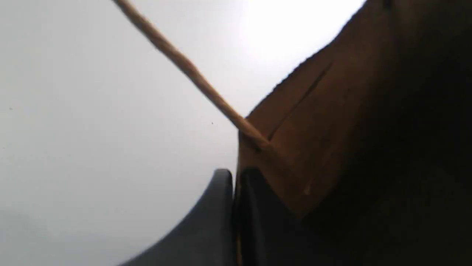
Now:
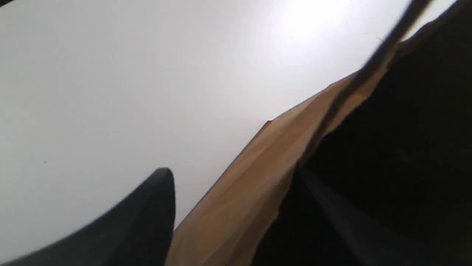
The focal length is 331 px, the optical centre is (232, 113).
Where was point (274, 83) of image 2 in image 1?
[258, 41]
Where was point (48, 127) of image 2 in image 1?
[14, 73]
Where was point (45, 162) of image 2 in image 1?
[10, 109]
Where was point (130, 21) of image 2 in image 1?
out of view
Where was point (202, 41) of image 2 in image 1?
out of view
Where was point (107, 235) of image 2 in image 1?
on the gripper
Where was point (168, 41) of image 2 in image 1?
out of view
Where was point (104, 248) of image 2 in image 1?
on the gripper
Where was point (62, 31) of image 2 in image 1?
out of view
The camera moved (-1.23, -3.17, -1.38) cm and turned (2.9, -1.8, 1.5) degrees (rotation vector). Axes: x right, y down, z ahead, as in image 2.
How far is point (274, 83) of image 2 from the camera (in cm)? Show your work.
In image 1: (258, 41)
Lens distortion: small
Without the rotation = (258, 41) rotated by (-2.9, 1.8, -1.5) degrees = (267, 57)
Disparity in y = 57 - 83 = -26 px
Pixels from centre = 57 - 113 = -56 px
Depth = (focal length * move down - pixels from centre * move ahead) / disparity = (331 * (-3.17) - (-56) * (-1.38)) / (-26) = (-1049.27 - 77.28) / (-26) = -1126.55 / (-26) = 43.3 cm
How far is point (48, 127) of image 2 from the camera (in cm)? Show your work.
In image 1: (14, 73)
Lens distortion: small
Without the rotation = (14, 73) rotated by (-2.9, 1.8, -1.5) degrees = (29, 96)
Disparity in y = 96 - 127 = -31 px
Pixels from centre = 96 - 113 = -17 px
Depth = (focal length * move down - pixels from centre * move ahead) / disparity = (331 * (-3.17) - (-17) * (-1.38)) / (-31) = (-1049.27 - 23.46) / (-31) = -1072.73 / (-31) = 34.6 cm
